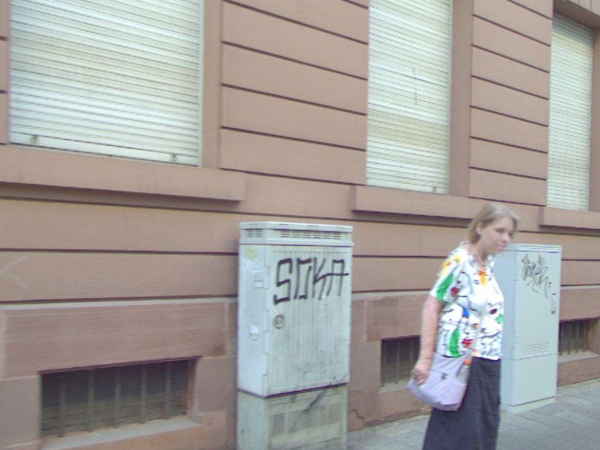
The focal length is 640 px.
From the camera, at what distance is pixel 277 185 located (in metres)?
4.54

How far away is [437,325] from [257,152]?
1.71m

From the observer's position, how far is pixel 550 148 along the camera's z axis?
701 cm

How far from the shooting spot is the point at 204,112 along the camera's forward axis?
4.40m

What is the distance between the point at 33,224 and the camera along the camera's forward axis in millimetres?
3442

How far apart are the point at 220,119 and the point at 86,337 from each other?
1619 millimetres

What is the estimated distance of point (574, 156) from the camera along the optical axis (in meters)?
7.63

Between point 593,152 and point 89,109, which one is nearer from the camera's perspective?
point 89,109

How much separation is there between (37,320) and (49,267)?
0.95 ft

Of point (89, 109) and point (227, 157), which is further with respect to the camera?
point (227, 157)

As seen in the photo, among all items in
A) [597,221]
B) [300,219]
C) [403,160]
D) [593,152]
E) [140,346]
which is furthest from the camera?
[593,152]

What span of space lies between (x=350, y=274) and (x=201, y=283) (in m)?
1.33

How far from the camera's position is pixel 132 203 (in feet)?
12.5

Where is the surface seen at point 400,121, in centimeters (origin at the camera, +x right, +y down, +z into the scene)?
(88, -88, 574)

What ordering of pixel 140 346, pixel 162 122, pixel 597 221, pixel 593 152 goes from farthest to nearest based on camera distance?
pixel 593 152, pixel 597 221, pixel 162 122, pixel 140 346

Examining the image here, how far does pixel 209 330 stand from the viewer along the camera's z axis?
4.08m

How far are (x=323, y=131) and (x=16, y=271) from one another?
7.91 ft

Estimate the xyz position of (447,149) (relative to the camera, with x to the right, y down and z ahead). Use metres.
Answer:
(1.37, -0.67, 6.07)

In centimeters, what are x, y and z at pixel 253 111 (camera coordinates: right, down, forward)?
(-32, -75, 441)

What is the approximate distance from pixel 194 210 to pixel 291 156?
2.86 feet

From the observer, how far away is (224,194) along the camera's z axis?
419cm

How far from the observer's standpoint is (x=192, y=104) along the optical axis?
439 centimetres

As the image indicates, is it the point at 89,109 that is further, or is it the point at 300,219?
the point at 300,219
